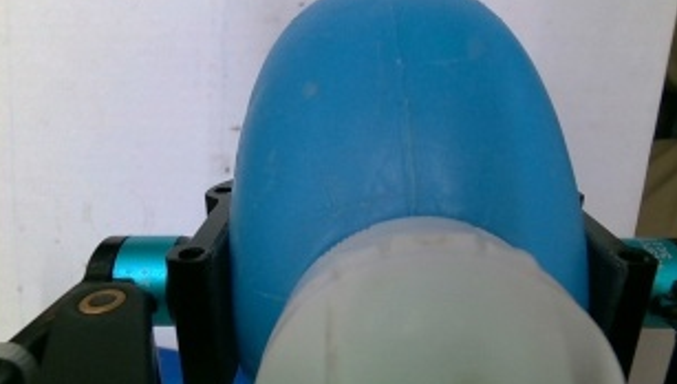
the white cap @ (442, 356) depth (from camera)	5.5cm.
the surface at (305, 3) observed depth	33.8cm.
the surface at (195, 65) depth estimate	35.7cm.
